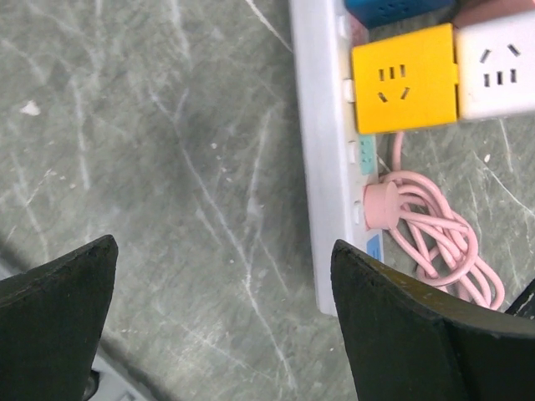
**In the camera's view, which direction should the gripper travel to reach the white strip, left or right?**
right

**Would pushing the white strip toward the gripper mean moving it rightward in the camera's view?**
no

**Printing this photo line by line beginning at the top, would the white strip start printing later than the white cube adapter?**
yes

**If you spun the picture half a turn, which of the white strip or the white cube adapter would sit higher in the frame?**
the white strip

